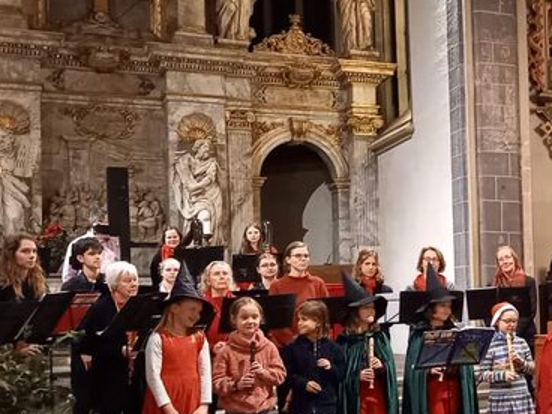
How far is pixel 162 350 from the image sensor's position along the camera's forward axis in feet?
16.6

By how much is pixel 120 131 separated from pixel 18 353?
1089 cm

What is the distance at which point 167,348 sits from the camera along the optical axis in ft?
16.6

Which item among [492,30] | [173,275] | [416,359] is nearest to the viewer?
[416,359]

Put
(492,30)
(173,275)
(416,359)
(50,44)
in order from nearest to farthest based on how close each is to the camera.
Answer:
(416,359), (173,275), (492,30), (50,44)

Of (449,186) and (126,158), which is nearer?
(449,186)

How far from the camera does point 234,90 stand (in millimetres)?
14511

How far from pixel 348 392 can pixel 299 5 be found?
11.8 meters

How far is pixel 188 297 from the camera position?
5.07 m

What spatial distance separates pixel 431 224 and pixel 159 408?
8024mm

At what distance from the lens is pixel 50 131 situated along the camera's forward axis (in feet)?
46.0

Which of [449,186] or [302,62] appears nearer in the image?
[449,186]

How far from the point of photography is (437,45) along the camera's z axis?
11962mm

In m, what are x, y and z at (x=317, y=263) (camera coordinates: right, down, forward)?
(0.79, 1.07, 16.45)

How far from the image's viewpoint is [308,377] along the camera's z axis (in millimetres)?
5462

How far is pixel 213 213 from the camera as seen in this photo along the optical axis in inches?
543

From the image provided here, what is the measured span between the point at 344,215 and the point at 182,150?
3.16 metres

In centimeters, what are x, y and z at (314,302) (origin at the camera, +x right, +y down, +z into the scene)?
(25, 63, 568)

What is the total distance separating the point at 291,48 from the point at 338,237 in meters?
3.41

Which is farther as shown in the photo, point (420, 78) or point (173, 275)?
point (420, 78)

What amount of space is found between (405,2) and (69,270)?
8473mm

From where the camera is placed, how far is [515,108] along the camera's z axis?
1110cm

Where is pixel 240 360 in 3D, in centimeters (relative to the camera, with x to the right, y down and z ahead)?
(-21, 93, 525)
